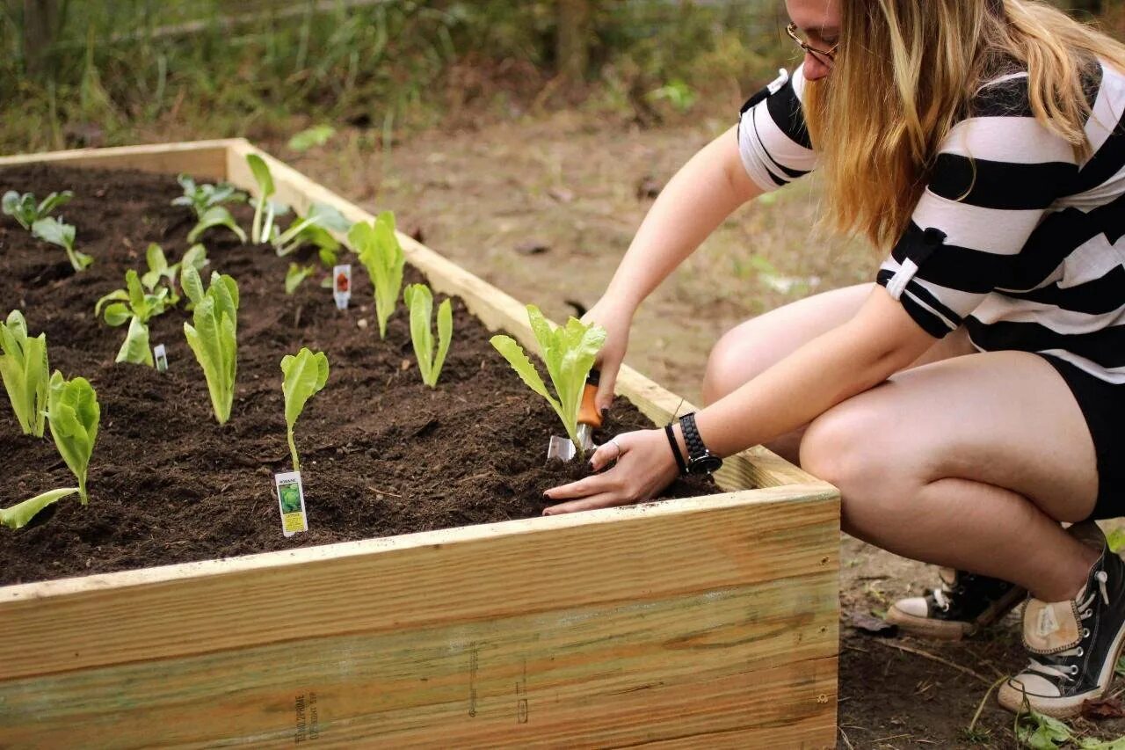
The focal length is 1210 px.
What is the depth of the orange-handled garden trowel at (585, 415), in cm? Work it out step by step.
Endpoints: (600, 372), (547, 458)
Physical span ≈ 17.0 cm
Span in pixels = √((600 − 547)² + (458 − 372)²) = 101 px
Depth = focal length × physical span ÷ span in pixels = 1210 × 17.0 ÷ 101 = 203.7 cm
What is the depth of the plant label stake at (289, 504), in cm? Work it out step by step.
Endpoints: (286, 472), (295, 535)
Physical span ≈ 9.0 cm
Span in pixels = √((295 − 286)² + (535 − 472)²) = 64 px
Depth = focal length × physical span ÷ span in pixels = 1210 × 9.0 ÷ 64 = 170.2 cm
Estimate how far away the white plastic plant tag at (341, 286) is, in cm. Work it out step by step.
Endpoints: (342, 264), (341, 310)
Physical span ≈ 10.8 cm
Span in pixels = √((342 − 341)² + (310 − 264)²) = 46 px
Depth = focal length × physical span ÷ span in pixels = 1210 × 10.8 ÷ 46 = 284.1 cm
